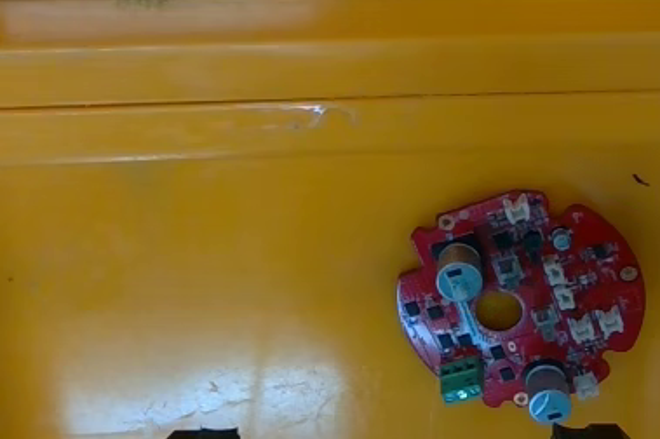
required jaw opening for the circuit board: 3.6 inches
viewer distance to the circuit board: 10.2 inches
